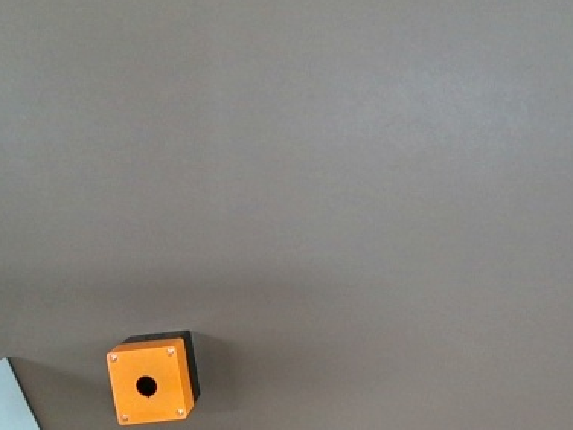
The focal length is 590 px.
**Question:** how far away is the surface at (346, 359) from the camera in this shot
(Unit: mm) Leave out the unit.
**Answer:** 628

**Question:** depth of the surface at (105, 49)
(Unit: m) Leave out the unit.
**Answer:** 0.629

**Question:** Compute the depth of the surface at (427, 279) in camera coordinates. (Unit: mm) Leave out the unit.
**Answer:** 613

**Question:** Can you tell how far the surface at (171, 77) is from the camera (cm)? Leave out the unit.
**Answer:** 62.5

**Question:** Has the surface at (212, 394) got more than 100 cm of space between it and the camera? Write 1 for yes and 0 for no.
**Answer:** 0

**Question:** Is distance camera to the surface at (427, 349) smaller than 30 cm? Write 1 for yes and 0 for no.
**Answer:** 0

